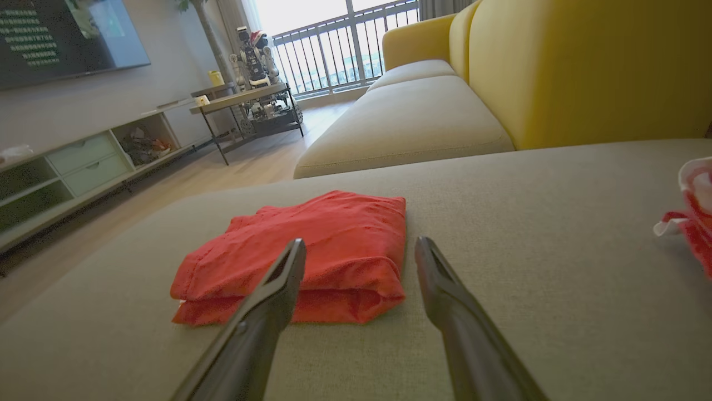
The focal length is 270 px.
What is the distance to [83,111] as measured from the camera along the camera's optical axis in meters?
2.028

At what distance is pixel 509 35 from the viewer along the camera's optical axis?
2.177 feet

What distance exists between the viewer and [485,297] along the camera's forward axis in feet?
0.701

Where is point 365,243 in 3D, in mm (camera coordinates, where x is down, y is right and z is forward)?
(36, 8, 226)

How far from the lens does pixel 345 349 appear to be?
20.8 cm

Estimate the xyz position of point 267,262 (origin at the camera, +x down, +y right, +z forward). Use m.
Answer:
(0.054, -0.076, 0.237)

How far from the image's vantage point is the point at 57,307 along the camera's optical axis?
0.346m

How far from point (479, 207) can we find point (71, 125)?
111.08 inches

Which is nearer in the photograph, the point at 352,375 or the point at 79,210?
the point at 352,375

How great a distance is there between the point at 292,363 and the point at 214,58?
12.624 feet

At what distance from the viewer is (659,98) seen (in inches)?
17.53

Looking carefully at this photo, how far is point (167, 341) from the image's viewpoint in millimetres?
254

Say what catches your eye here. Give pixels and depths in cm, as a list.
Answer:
- low table (245, 98): 207.5 cm
- wall-side cabinet (83, 162): 176.1 cm

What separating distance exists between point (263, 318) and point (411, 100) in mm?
1060

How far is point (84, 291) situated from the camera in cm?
36.1

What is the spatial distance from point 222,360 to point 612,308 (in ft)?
0.798

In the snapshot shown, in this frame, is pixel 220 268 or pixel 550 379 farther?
pixel 220 268

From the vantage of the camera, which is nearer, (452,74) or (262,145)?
(452,74)
